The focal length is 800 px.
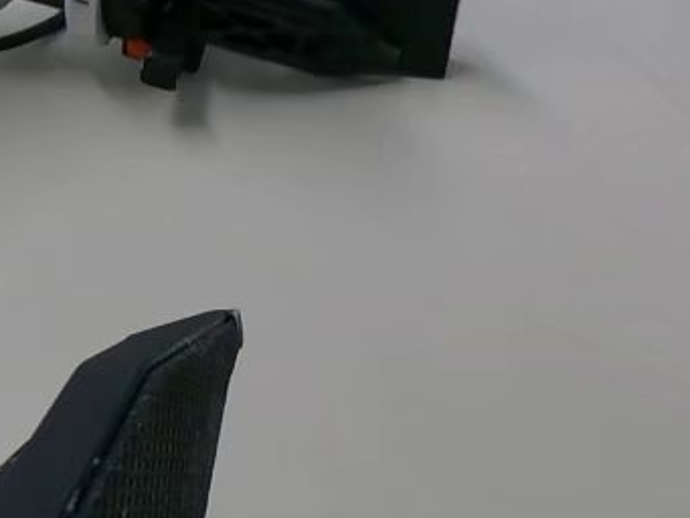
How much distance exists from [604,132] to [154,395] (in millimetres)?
261

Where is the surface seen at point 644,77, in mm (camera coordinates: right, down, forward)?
(127, -77, 329)

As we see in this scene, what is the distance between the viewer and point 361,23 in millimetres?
295

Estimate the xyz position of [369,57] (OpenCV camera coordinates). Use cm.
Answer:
(1.0, -7.6, 30.1)

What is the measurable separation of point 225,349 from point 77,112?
0.761ft

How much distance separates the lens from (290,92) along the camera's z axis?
1.032ft

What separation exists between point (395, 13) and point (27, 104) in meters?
0.141

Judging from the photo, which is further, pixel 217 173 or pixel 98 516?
pixel 217 173

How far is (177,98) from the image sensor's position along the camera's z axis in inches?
12.29

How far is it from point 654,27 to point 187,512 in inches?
13.57

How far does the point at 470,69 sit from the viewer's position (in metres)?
0.327

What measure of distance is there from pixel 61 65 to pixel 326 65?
10.7 centimetres

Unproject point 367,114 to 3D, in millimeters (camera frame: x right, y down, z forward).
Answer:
(9, -55, 306)

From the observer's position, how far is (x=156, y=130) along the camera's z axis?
0.299 m

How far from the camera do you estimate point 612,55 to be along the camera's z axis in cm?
34.0

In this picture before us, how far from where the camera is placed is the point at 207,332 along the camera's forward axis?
0.312ft

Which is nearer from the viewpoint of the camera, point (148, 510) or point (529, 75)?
point (148, 510)

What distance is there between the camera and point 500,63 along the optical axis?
0.331 meters

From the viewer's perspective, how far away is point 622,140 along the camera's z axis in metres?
0.298

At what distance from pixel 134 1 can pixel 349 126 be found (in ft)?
0.277

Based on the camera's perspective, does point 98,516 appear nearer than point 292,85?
Yes
